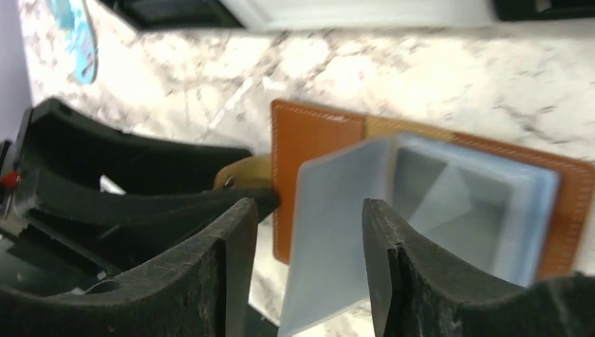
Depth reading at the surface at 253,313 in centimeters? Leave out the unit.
32.9
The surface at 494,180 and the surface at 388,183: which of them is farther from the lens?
surface at 388,183
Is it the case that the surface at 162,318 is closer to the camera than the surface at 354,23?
yes
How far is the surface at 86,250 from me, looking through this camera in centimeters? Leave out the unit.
19.2
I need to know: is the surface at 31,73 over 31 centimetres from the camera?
yes
